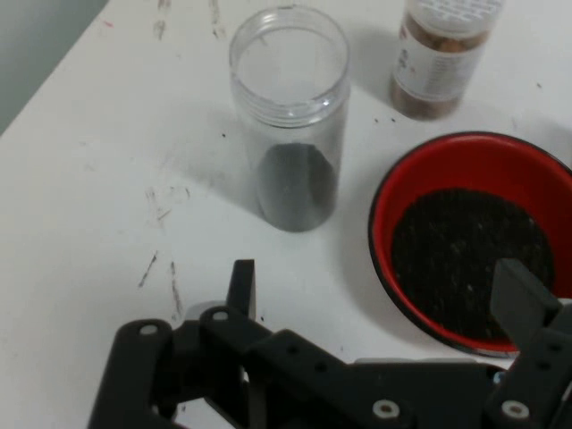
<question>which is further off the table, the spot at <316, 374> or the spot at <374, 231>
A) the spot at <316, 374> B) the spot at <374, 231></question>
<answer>A</answer>
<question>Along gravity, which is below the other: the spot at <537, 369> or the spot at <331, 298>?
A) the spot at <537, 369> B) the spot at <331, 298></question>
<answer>B</answer>
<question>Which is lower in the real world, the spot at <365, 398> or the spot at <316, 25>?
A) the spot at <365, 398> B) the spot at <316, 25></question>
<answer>B</answer>
